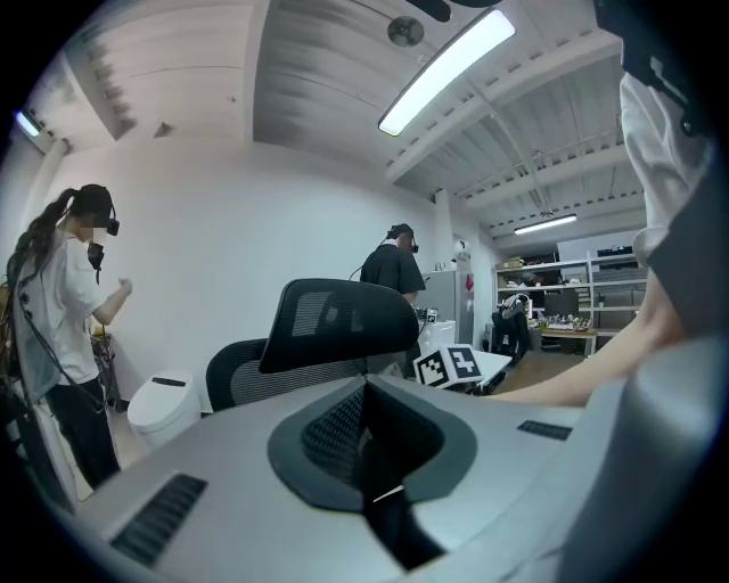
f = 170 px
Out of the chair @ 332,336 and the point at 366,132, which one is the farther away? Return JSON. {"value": "point at 366,132"}
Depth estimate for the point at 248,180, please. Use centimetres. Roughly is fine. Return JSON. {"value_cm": 161}
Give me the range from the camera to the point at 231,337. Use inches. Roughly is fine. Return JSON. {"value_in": 61}
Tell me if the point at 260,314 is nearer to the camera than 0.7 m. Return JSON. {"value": false}
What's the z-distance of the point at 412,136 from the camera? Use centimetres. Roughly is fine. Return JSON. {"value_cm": 187}
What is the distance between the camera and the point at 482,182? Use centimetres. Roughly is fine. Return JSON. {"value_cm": 259}
